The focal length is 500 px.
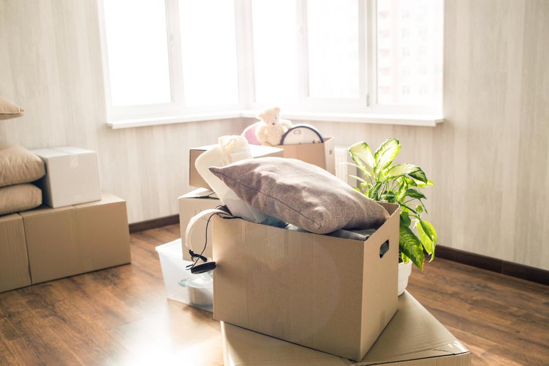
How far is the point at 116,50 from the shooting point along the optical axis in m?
3.35

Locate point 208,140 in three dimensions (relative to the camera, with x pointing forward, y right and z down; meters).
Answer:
(3.85, -0.50, -0.33)

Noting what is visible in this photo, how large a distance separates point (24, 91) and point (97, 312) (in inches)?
58.2

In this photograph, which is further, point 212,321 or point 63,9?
point 63,9

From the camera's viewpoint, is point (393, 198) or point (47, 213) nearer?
point (393, 198)

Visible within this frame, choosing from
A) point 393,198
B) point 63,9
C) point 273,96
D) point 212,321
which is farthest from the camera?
point 273,96

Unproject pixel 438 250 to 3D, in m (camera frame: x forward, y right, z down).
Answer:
(2.83, 0.92, 0.38)

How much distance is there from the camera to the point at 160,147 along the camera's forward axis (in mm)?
3582

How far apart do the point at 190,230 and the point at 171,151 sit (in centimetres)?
252

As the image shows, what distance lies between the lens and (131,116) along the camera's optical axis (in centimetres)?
347

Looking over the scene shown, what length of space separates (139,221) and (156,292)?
1143mm

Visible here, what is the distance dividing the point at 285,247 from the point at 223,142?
2.19 ft

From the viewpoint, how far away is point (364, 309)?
3.33 ft

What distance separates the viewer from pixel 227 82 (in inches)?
158

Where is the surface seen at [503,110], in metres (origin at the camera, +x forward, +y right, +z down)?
(2.46, 1.12, -0.35)

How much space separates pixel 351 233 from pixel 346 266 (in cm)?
9

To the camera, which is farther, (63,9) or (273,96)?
(273,96)

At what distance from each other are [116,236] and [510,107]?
2.17 meters

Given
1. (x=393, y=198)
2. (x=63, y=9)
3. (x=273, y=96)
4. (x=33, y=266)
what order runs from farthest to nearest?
(x=273, y=96) → (x=63, y=9) → (x=33, y=266) → (x=393, y=198)

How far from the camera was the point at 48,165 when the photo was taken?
104 inches

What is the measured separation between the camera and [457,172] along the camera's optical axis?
269 cm

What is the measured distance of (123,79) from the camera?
3406 mm

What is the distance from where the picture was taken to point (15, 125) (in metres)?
2.94
